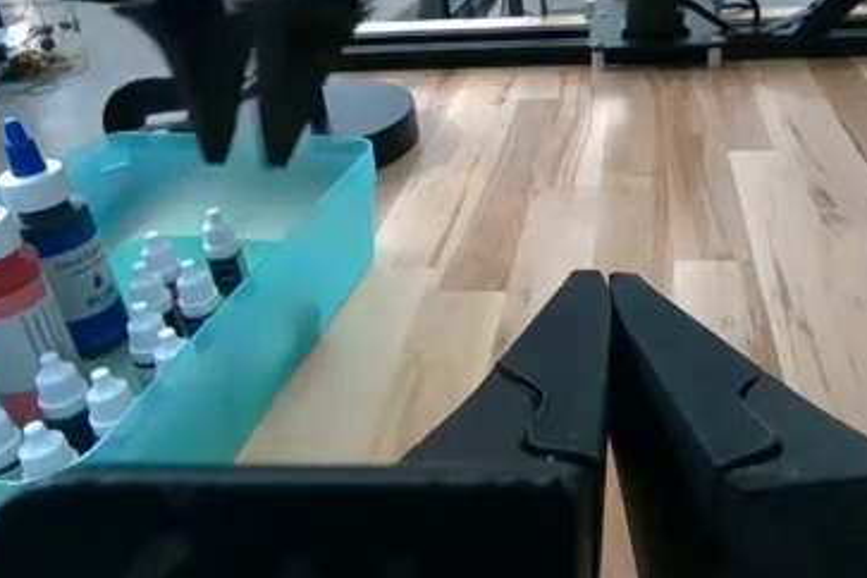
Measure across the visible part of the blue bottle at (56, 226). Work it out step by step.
Actual size ≈ 11.8 cm
Edge pixels: (5, 123), (116, 345)
Size in pixels = √((116 − 5)² + (345 − 123)²) = 248 px
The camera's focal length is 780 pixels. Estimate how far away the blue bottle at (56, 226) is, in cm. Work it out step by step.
Depth = focal length × actual size ÷ size in pixels = 780 × 11.8 ÷ 248 = 37.1 cm
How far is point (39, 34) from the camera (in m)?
3.528
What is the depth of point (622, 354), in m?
0.085
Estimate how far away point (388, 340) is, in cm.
38.0
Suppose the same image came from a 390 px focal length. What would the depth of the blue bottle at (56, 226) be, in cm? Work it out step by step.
Depth = focal length × actual size ÷ size in pixels = 390 × 11.8 ÷ 248 = 18.6 cm
